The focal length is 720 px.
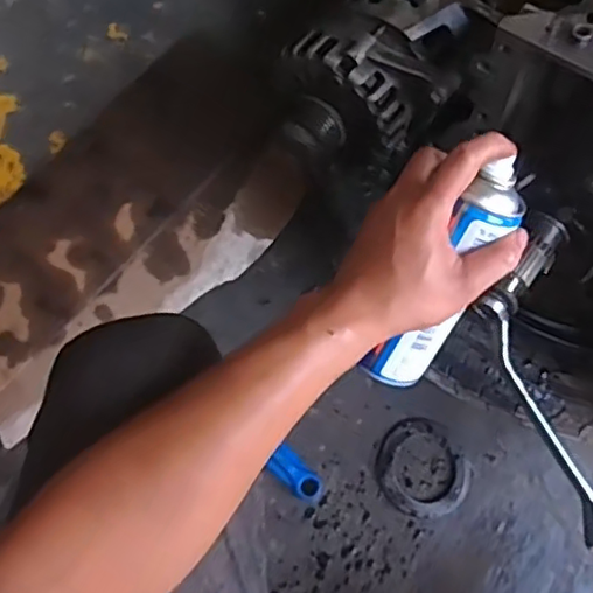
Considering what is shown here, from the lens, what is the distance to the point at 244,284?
0.82 m

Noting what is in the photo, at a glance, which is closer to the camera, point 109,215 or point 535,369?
point 535,369

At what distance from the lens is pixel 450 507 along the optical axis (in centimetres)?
76.9

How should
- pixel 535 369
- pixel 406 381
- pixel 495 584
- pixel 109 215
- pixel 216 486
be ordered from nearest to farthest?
pixel 216 486, pixel 406 381, pixel 535 369, pixel 495 584, pixel 109 215

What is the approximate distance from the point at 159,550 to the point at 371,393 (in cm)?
43.3

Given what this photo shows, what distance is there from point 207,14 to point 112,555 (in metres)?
0.73

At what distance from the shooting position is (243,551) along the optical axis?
48.4cm

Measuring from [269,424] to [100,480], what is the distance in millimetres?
106

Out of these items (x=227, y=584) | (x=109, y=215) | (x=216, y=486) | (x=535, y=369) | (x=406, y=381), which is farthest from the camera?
(x=109, y=215)

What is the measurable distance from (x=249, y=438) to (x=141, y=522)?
7.7 cm

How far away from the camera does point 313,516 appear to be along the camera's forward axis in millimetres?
765

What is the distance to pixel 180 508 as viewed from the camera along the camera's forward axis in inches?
15.78

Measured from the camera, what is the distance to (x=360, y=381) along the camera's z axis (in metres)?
0.80

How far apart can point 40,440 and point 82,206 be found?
418 mm

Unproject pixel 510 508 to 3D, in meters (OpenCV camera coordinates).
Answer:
(0.226, 0.222, 0.773)

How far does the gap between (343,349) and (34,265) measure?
1.618 ft

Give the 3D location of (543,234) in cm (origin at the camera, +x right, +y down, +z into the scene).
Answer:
(21.5, -5.5, 62.5)

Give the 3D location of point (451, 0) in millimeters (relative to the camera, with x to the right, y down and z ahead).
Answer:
(124, -237, 562)

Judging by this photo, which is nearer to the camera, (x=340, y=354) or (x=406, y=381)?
(x=340, y=354)

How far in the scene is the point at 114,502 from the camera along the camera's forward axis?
0.37m

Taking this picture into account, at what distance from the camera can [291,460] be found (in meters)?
0.77

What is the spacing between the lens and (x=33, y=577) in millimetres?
342
